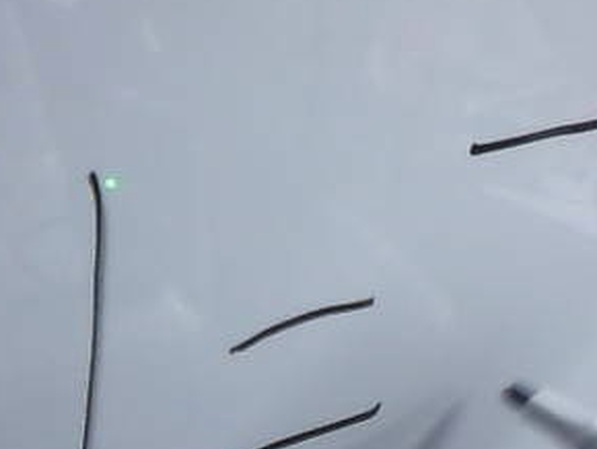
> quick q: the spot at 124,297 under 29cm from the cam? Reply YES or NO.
YES.
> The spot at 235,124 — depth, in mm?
The spot at 235,124 sits about 167mm away.
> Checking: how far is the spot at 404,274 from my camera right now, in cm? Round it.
20cm.
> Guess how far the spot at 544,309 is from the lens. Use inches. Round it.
I'd estimate 9in.
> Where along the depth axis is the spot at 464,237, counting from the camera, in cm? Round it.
20cm from the camera.
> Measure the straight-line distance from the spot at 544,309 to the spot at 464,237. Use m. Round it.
Around 0.04m.
